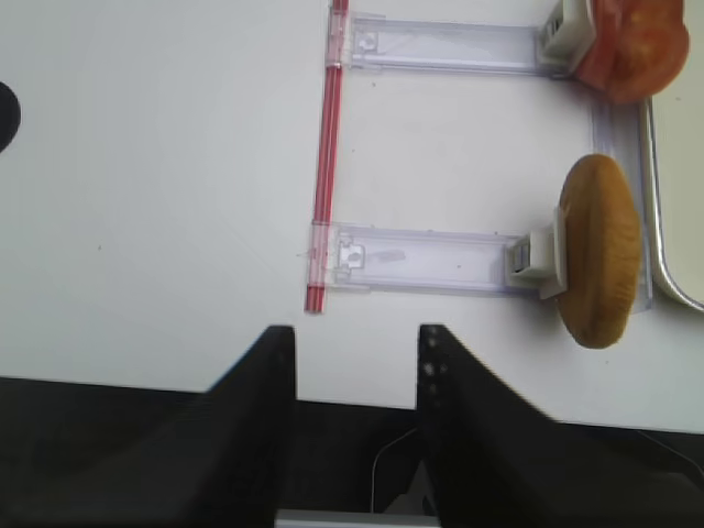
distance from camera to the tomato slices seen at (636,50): 12 inches
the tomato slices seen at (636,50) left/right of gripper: right
